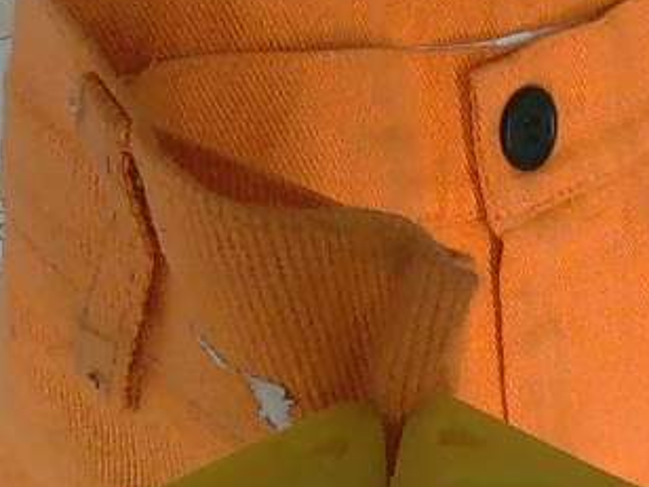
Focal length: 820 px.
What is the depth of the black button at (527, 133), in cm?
19.0
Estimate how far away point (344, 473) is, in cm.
7.4
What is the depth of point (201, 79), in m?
0.16
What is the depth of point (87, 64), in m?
0.14
